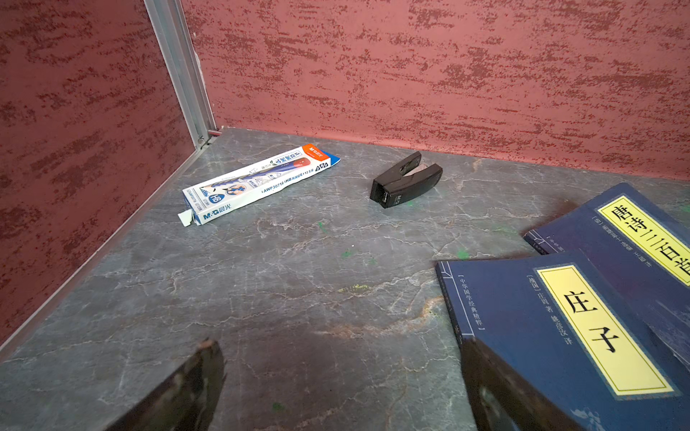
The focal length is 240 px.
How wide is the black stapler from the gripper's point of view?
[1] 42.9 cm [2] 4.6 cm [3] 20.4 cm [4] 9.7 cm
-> 2
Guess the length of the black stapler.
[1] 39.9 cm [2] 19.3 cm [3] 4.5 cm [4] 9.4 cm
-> 4
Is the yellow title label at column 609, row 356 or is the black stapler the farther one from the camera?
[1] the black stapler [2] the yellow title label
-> 1
